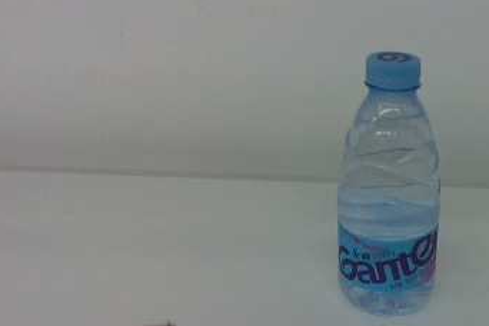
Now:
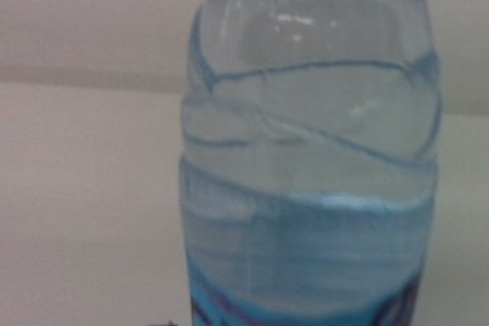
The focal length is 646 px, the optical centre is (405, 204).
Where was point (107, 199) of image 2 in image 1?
[288, 229]
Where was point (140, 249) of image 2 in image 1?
[307, 249]
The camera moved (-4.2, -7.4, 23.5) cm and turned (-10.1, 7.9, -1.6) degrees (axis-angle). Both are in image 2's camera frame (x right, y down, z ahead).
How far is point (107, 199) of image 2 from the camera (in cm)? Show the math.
In image 1: (288, 229)
Lens distortion: small
Corrected for the turn = (288, 229) rotated by (10.1, -7.9, 1.6) degrees = (192, 108)
Disparity in y = 108 - 199 = -91 px
Pixels from centre = 108 - 204 = -96 px
Depth = (focal length · move down - pixels from centre · move ahead) / disparity = (646 · (-7.4) - (-96) · 23.5) / (-91) = (-4780.4 - (-2256)) / (-91) = -2524.4 / (-91) = 27.7 cm
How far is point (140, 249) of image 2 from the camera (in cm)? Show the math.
In image 1: (307, 249)
Lens distortion: small
Corrected for the turn = (307, 249) rotated by (10.1, -7.9, 1.6) degrees = (213, 130)
Disparity in y = 130 - 249 = -119 px
Pixels from centre = 130 - 204 = -74 px
Depth = (focal length · move down - pixels from centre · move ahead) / disparity = (646 · (-7.4) - (-74) · 23.5) / (-119) = (-4780.4 - (-1739)) / (-119) = -3041.4 / (-119) = 25.6 cm
